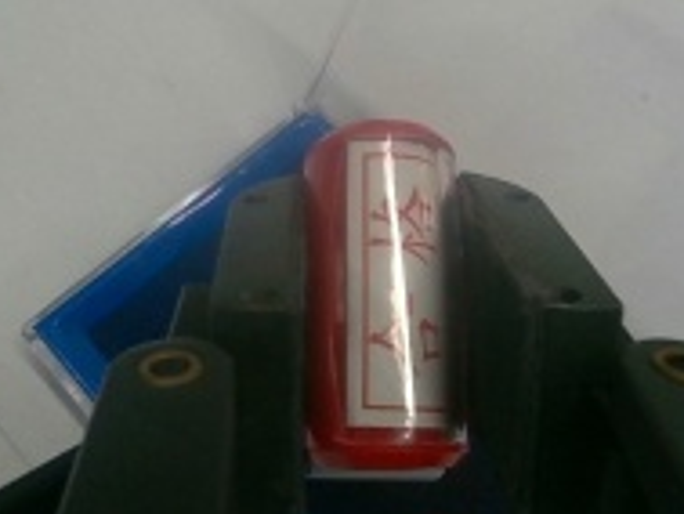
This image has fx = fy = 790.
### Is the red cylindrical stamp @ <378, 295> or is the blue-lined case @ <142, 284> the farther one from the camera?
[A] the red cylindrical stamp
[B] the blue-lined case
[B]

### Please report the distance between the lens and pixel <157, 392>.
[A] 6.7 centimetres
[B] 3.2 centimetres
[A]

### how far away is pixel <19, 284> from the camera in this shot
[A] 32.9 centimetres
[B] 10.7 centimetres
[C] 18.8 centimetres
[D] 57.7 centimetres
[C]

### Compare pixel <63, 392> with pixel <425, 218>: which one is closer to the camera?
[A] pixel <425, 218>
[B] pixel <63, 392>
[A]

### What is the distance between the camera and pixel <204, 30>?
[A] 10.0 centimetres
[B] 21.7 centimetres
[B]

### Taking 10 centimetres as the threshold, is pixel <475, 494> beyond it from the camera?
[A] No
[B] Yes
[B]

